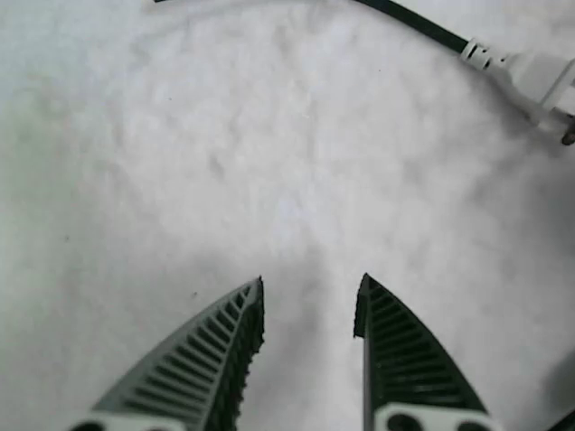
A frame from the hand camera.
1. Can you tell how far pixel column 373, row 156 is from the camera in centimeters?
13.3
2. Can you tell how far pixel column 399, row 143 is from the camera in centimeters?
13.3
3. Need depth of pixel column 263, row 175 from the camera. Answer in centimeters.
13.3
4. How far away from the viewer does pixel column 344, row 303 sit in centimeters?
12.7
